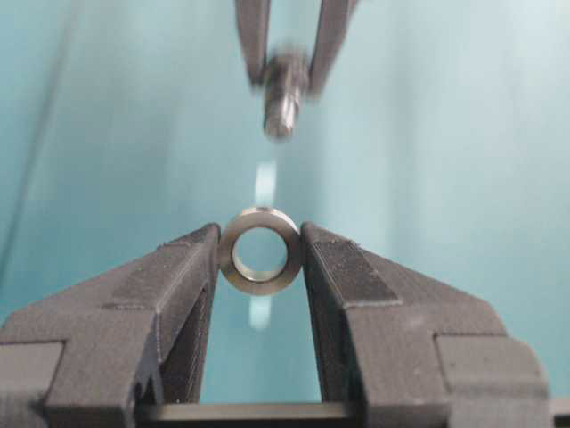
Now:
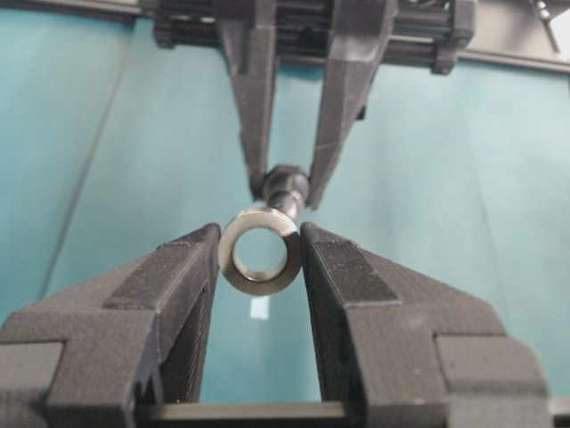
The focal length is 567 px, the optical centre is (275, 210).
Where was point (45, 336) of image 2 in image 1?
on the gripper
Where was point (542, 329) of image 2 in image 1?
[554, 242]
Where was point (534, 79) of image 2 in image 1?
out of view
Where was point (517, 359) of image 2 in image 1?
on the gripper
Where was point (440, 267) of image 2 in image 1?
[450, 180]
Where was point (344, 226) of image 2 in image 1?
[350, 136]
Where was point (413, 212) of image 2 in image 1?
[423, 122]
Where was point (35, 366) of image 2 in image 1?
on the gripper
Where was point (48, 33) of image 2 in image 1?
out of view
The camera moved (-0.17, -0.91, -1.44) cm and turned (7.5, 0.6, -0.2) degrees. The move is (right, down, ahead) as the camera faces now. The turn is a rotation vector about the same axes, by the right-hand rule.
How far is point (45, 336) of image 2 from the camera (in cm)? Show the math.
In image 1: it moves with the camera, so can't triangulate
Depth ≈ 7.7 cm
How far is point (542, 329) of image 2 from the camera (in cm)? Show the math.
In image 1: (554, 242)
Lens distortion: small
Without the rotation = (554, 242) rotated by (-7.5, -0.6, 0.2) degrees = (551, 318)
Parallax in y = 318 - 329 = -11 px
Pixels from centre = 318 - 210 = 108 px
Depth = (focal length * move down - pixels from centre * move ahead) / parallax = (567 * (-0.91) - 108 * (-1.44)) / (-11) = (-515.97 - (-155.52)) / (-11) = -360.45 / (-11) = 32.8 cm
